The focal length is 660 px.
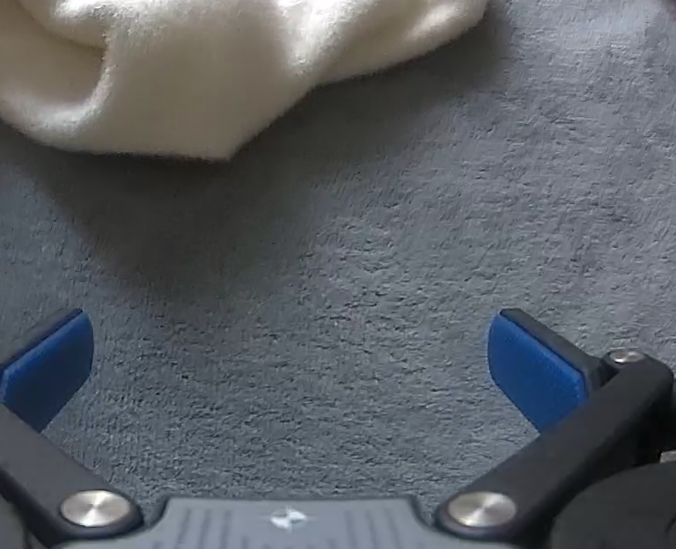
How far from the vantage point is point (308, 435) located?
25.4 centimetres

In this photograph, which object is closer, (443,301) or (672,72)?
(443,301)

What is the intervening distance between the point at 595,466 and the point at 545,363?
4.3cm

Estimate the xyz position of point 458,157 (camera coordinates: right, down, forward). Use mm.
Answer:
(64, -61, 339)

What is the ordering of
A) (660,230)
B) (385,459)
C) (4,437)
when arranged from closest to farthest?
(4,437) < (385,459) < (660,230)

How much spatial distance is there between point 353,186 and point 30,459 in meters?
0.263

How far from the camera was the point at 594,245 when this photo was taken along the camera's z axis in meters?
0.321

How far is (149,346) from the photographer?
0.264 m

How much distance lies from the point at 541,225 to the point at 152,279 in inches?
7.52

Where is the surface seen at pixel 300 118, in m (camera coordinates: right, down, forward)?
(-0.019, -0.082, 0.339)

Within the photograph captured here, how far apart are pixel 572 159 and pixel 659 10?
0.217 meters

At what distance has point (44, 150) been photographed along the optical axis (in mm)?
307

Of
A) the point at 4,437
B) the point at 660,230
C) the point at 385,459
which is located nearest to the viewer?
the point at 4,437

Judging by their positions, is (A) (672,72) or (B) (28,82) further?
(A) (672,72)

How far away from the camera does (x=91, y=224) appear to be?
0.946ft

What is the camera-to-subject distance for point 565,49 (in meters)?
0.405

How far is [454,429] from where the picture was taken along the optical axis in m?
0.261

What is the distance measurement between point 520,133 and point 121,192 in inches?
8.57

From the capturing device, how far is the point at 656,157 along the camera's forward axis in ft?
1.183

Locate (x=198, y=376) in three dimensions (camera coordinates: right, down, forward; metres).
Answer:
(-0.056, 0.042, 0.260)

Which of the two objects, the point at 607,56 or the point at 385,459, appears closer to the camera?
the point at 385,459

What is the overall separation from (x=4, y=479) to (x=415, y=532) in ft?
0.152

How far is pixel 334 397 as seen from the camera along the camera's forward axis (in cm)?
26.4
